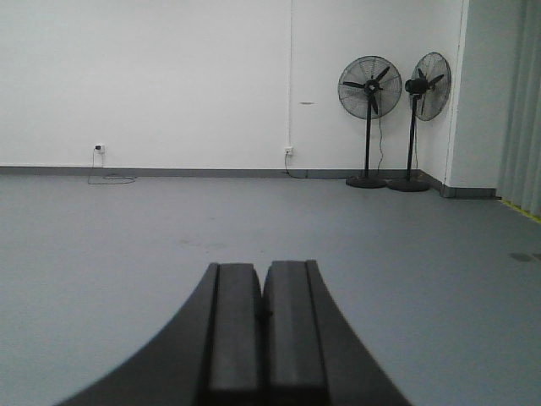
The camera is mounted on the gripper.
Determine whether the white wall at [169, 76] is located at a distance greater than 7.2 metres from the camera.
no
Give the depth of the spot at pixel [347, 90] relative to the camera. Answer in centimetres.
approx. 406.9 centimetres
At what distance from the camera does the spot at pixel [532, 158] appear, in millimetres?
approx. 2985 millimetres
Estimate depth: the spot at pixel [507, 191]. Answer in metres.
approx. 3.339 metres
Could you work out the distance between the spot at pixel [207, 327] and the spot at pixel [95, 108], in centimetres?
approx. 463.6 centimetres
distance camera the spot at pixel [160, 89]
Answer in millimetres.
approx. 4241 millimetres
